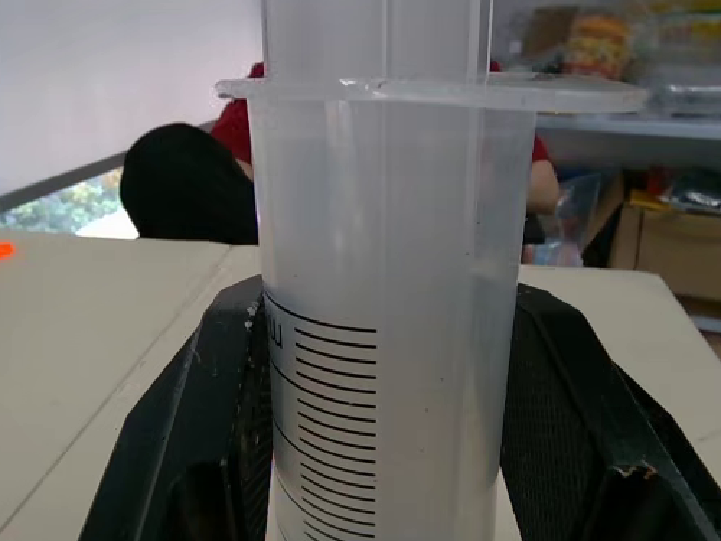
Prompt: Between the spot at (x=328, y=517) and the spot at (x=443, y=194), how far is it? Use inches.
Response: ~2.0 in

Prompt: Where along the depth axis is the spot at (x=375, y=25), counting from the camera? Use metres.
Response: ~0.065 m

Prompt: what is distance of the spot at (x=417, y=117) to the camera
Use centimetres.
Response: ~6.5 cm

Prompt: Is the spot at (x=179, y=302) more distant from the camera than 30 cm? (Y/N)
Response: Y

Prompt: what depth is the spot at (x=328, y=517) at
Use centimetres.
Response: ~8.4 cm

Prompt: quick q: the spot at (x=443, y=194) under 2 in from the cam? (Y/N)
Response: N

